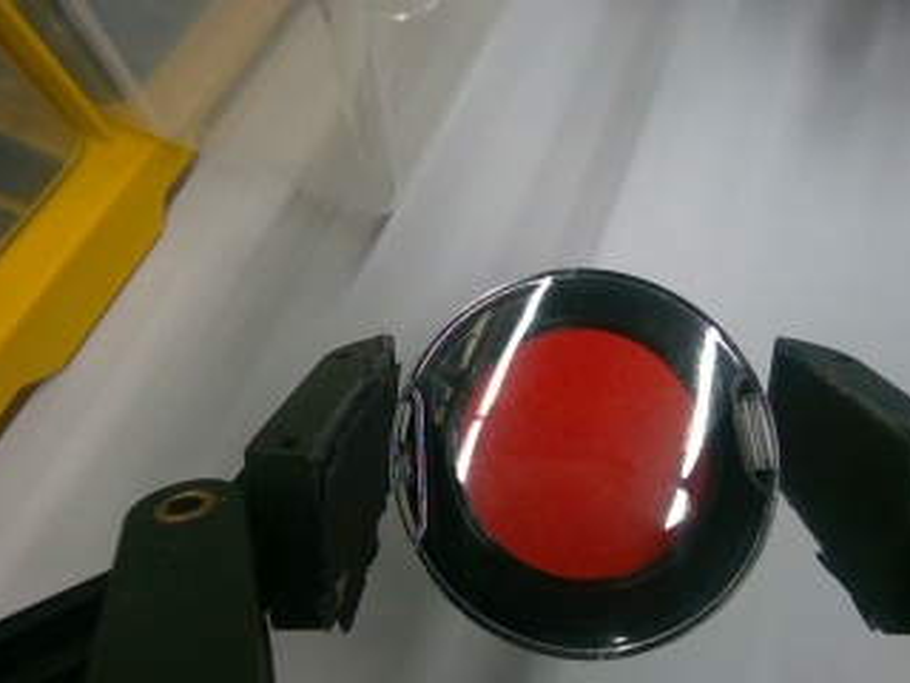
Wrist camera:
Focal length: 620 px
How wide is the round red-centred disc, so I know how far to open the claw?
A gripper closing on the round red-centred disc needs an opening of about 3.4 cm.
